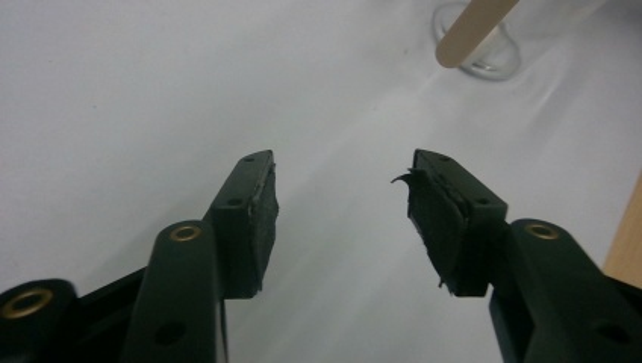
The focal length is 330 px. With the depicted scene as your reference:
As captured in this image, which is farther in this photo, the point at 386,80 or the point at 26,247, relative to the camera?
the point at 386,80

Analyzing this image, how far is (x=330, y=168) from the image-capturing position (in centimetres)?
18.0

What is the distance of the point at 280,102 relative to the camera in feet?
0.614

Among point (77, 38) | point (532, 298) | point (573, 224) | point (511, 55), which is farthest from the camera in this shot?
point (511, 55)

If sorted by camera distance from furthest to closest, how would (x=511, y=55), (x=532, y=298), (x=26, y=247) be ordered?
1. (x=511, y=55)
2. (x=26, y=247)
3. (x=532, y=298)

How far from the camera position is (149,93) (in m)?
0.170

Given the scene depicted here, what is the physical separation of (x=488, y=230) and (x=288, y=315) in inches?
4.06

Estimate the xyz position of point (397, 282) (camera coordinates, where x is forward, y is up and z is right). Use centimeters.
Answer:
(16.6, -5.1, 3.9)

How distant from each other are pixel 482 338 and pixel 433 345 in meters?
0.028

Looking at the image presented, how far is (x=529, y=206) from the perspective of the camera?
203 mm

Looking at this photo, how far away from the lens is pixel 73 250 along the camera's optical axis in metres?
0.138

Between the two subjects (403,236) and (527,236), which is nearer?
(527,236)

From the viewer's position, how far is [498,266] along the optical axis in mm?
75

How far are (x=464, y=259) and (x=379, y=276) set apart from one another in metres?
0.092

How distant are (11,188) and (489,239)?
0.185m

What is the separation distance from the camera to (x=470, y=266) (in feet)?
0.257

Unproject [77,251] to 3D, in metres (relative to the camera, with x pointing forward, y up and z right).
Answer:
(0.138, -0.030, -0.103)

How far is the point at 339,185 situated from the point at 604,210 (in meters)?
0.184

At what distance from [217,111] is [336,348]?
0.435 ft

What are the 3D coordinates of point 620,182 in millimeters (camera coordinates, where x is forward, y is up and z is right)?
(230, 0, 211)

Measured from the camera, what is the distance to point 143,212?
0.150 metres

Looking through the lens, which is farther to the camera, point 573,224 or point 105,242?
point 573,224

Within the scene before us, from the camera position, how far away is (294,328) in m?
0.147
